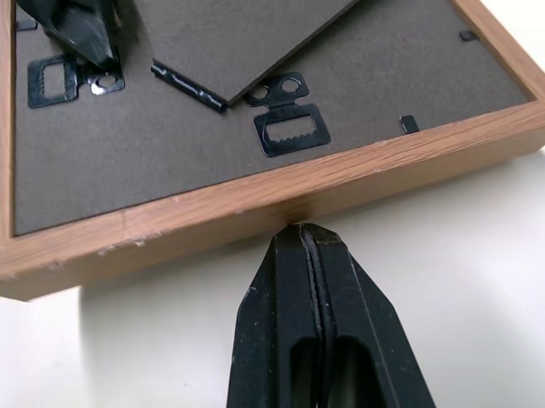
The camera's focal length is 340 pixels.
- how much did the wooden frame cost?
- i can't tell the frame's price from a photo.
- Is pixel (513, 139) nearer than 20 centimeters to the camera or not? Return a boolean.
- true
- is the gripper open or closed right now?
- it looks closed
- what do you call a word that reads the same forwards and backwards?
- it's called a palindrome.
- What distance is there between pixel (474, 314) and the fold-out stand seen at (238, 43)?
- approx. 11.2 centimeters
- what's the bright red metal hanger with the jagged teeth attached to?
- the hanger with the jagged teeth is actually black, not red, and it's attached to the dark backing board.
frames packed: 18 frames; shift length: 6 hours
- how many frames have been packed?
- 18 frames have been packed.
- depth check: pixel (26, 99) beyond pixel (217, 209)? Return a boolean.
- true
